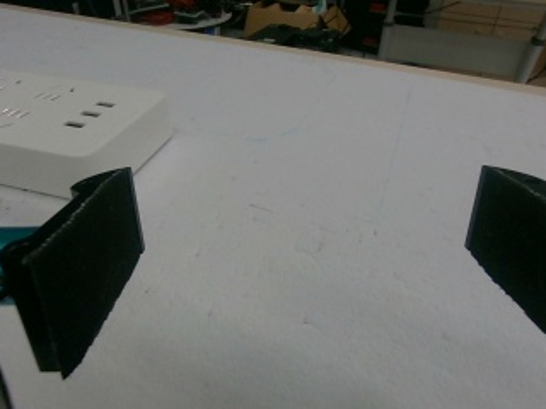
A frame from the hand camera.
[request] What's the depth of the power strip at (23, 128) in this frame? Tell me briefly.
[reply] Estimated at 19.8 centimeters.
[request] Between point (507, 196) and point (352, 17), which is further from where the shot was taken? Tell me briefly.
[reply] My answer is point (352, 17).
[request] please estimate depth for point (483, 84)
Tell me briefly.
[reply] 35.9 centimeters.
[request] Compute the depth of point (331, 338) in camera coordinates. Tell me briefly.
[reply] I'd estimate 14.0 centimeters.
